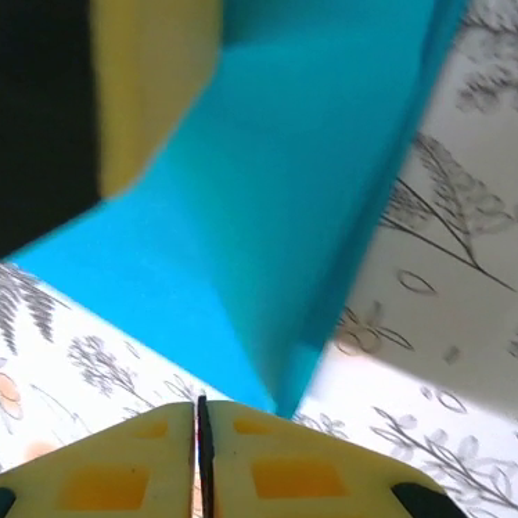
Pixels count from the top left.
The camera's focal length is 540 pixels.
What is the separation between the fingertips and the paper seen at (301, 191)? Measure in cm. 4.5
